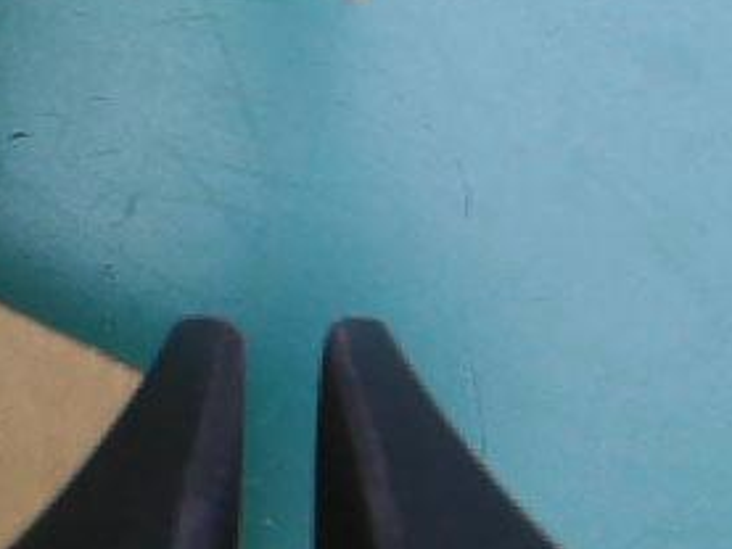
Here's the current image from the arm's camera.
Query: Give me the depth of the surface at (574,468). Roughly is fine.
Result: About 30 cm.
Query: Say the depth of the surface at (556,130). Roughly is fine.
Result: Somewhere near 29 cm.
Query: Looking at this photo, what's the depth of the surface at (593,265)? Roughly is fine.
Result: I'd say 29 cm.
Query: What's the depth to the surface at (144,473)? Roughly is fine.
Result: Maybe 9 cm.
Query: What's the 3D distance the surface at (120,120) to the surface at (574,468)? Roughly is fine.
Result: About 12 cm apart.
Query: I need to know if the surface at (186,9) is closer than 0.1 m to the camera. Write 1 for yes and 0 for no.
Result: 0
